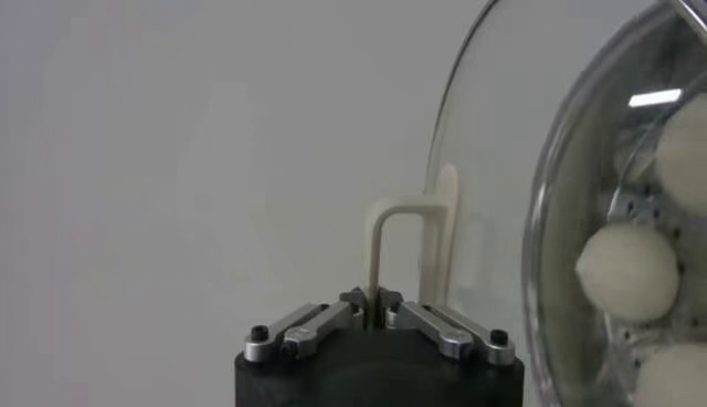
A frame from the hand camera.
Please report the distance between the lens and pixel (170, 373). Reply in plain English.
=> I'd estimate 57.5 centimetres.
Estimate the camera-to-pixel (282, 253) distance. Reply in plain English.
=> Close to 53.9 centimetres.
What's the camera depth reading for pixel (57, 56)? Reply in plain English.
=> I'd estimate 51.4 centimetres.
